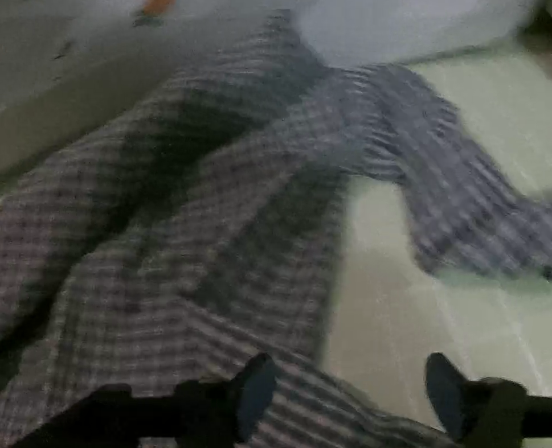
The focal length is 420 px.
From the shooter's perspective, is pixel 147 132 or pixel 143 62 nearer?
pixel 147 132

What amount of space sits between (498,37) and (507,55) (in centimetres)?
2.8

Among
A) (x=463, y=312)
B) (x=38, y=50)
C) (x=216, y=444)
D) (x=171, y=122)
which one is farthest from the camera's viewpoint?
(x=38, y=50)

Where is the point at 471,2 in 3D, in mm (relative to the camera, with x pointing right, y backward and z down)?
(232, -444, -289)

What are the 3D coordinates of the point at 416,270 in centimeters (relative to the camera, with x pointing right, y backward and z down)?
(9.9, -28.6, 3.2)

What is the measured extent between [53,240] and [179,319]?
13.3 cm

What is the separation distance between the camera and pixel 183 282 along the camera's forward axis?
309 mm

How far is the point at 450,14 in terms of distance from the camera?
0.459m

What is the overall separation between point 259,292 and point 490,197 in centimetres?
18.3

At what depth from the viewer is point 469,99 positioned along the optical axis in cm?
42.5

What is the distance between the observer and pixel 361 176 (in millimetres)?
360

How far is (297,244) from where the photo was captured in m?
0.320

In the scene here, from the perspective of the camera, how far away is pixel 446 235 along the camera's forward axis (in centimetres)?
28.4

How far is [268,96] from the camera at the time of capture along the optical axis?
391 millimetres

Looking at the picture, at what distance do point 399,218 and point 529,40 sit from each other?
433 mm

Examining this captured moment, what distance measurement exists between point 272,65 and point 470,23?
283 mm

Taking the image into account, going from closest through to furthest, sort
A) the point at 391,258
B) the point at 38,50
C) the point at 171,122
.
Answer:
the point at 391,258 → the point at 171,122 → the point at 38,50

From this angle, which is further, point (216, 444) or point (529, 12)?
point (529, 12)

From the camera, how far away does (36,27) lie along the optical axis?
41.2 centimetres

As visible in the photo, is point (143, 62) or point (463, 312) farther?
point (143, 62)

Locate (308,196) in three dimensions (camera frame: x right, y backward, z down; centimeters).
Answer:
(2.6, -34.5, -2.2)

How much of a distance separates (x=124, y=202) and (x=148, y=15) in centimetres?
23.8

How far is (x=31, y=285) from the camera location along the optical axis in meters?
0.312
